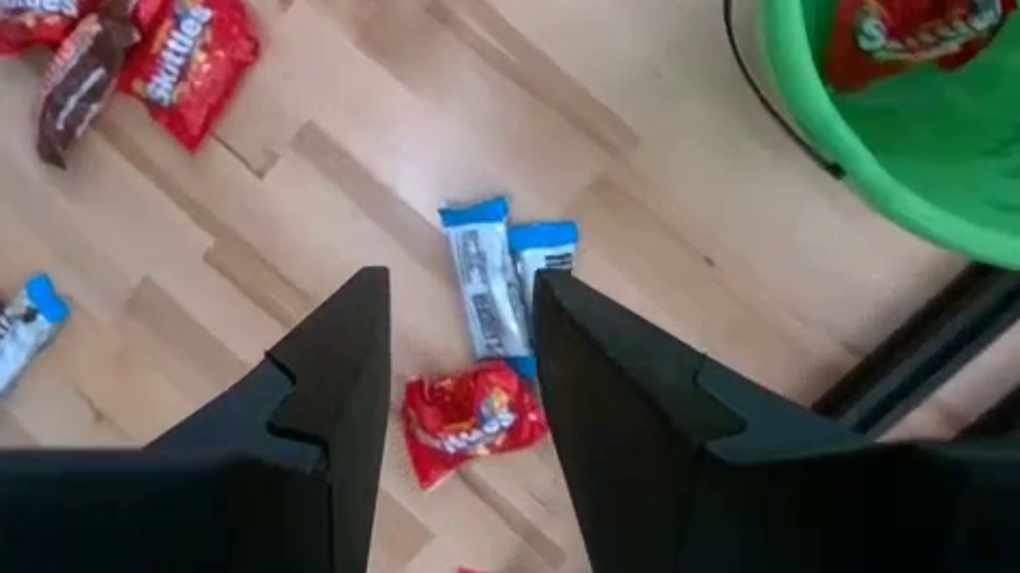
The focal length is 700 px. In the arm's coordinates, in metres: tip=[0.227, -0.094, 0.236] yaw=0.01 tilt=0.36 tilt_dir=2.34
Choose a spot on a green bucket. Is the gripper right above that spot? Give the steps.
Green bucket: pixel (967, 149)
Spot straight below the gripper: (561, 181)
Offset right in the image ≈ 0.160 m
Offset up in the image ≈ 0.020 m
Image right, in the arm's axes = (cos(yaw), sin(yaw)) = (cos(0.01), sin(0.01)) = (1.000, 0.010)
Image up, in the arm's axes = (-sin(yaw), cos(yaw)) = (-0.010, 1.000)
Move = offset right × image right + offset up × image up = 0.160 × (1.000, 0.010) + 0.020 × (-0.010, 1.000) = (0.160, 0.022) m
Goal = tip + move = (0.227, -0.094) + (0.160, 0.022) = (0.387, -0.072) m
Length of the move = √(0.160² + 0.022²) = 0.162 m
Lined up (within 0.02 m)? 0.162 ≥ 0.02, so no
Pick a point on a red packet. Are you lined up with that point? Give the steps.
Red packet: pixel (920, 18)
Spot straight below the gripper: (561, 181)
Offset right in the image ≈ 0.146 m
Offset up in the image ≈ 0.074 m
Image right, in the arm's axes = (cos(yaw), sin(yaw)) = (cos(0.01), sin(0.01)) = (1.000, 0.010)
Image up, in the arm's axes = (-sin(yaw), cos(yaw)) = (-0.010, 1.000)
Move = offset right × image right + offset up × image up = 0.146 × (1.000, 0.010) + 0.074 × (-0.010, 1.000) = (0.145, 0.075) m
Goal = tip + move = (0.227, -0.094) + (0.145, 0.075) = (0.372, -0.019) m
Length of the move = √(0.145² + 0.075²) = 0.163 m
Lined up (within 0.02 m)? 0.163 ≥ 0.02, so no
